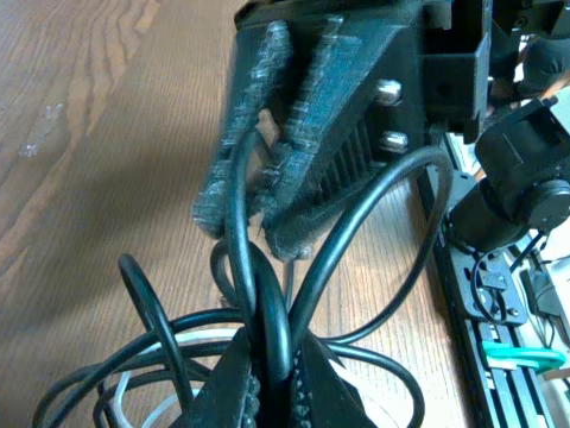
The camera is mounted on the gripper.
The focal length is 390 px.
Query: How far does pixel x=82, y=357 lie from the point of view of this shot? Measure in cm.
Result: I'd estimate 27.3 centimeters.
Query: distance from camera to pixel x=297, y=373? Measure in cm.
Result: Roughly 7.8 centimeters from the viewpoint.
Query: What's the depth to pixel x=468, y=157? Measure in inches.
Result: Depth: 20.8 inches.
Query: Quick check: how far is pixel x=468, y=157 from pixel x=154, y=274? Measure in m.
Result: About 0.433 meters apart.
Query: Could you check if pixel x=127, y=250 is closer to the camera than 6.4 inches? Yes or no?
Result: no
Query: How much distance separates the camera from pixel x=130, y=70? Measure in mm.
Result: Looks like 487 millimeters.
